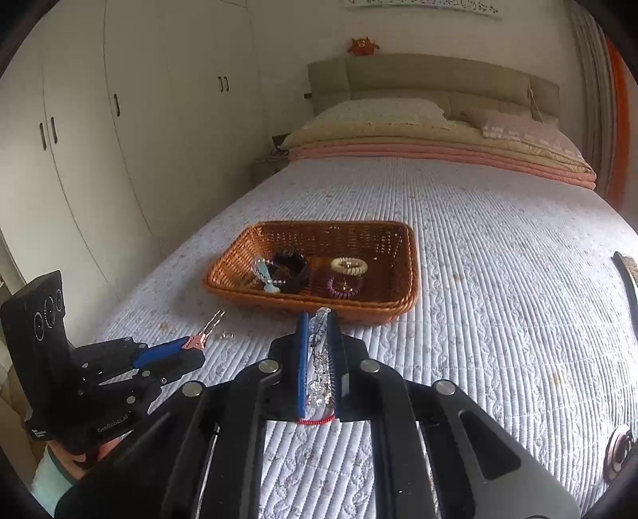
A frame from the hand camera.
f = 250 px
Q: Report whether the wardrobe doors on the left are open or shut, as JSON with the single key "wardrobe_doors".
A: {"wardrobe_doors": "shut"}
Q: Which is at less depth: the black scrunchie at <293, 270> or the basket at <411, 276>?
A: basket
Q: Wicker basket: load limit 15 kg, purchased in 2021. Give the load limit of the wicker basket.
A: 15 kg
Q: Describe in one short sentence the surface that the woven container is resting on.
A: It is resting on a bed with a light quilted cover.
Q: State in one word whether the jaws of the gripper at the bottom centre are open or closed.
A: Closed
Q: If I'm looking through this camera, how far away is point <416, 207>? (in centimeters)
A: 56.3
